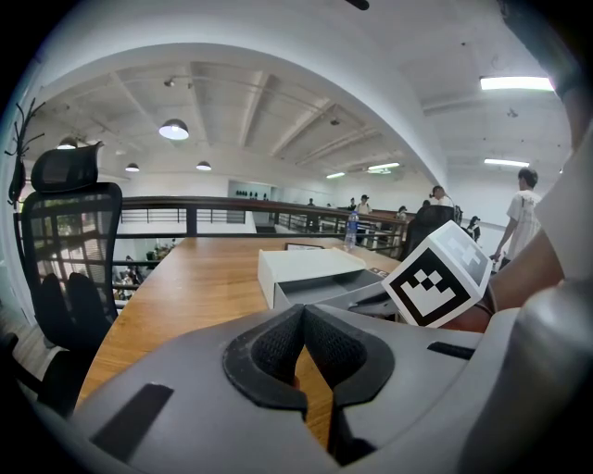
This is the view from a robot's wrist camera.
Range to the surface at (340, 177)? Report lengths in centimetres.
About 644.0 cm.
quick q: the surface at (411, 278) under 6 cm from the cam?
no
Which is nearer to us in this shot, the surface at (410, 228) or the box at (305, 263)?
The box at (305, 263) is closer.
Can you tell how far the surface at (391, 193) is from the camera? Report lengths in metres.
About 4.945 m from the camera.
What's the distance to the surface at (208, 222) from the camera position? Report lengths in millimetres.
The camera is 5353 mm from the surface at (208, 222).
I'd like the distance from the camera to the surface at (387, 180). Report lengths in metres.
Estimated at 4.982 m.
